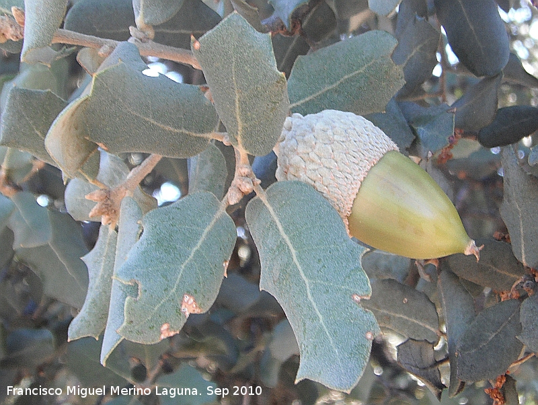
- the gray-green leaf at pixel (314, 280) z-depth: 4.3 in.
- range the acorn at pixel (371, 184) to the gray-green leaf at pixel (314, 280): 0.8 in.
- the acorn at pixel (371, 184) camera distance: 4.8 in.
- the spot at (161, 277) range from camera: 4.3 in.
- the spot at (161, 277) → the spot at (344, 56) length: 2.0 in.
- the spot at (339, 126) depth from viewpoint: 4.8 in.
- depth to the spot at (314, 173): 4.7 in.
